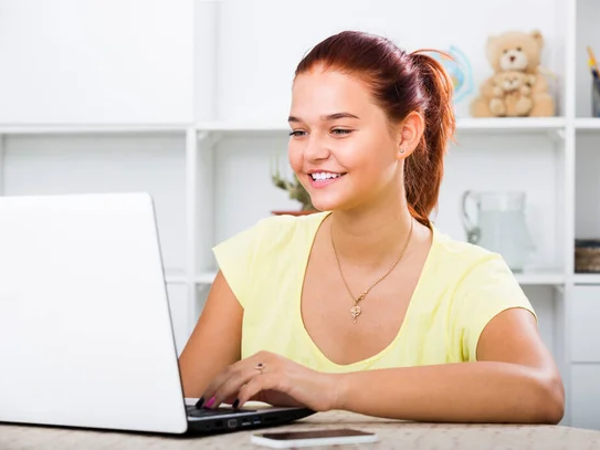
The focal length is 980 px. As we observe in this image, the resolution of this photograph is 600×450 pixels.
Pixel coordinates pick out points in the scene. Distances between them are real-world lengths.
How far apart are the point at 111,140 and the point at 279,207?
630 mm

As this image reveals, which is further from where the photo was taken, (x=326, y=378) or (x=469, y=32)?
(x=469, y=32)

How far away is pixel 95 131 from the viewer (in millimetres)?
3082

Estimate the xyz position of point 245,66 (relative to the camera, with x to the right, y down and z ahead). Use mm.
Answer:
(-182, -532, 3288)

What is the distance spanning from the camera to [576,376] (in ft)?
9.45

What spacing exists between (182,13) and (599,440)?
7.31ft

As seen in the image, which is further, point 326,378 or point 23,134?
point 23,134

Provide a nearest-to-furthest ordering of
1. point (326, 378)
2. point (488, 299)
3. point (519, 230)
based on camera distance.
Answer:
point (326, 378)
point (488, 299)
point (519, 230)

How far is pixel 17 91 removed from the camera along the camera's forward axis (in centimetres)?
304

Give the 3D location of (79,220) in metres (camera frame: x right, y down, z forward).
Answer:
(-0.23, 0.00, 1.01)

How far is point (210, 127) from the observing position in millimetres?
3007

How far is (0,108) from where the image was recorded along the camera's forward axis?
3046 mm

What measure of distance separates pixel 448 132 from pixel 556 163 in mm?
1411

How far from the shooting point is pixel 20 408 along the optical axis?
43.4 inches

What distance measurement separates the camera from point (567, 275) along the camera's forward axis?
2878 millimetres

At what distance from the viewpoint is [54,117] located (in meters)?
3.03

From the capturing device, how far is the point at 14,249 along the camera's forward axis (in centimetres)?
104

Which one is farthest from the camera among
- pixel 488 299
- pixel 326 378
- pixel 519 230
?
pixel 519 230

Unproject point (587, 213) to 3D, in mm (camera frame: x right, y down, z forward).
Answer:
(938, -36, 3175)

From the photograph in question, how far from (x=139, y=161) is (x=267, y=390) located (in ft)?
6.93

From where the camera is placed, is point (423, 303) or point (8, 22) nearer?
point (423, 303)

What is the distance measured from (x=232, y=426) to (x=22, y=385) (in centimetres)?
24

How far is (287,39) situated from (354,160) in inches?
69.9
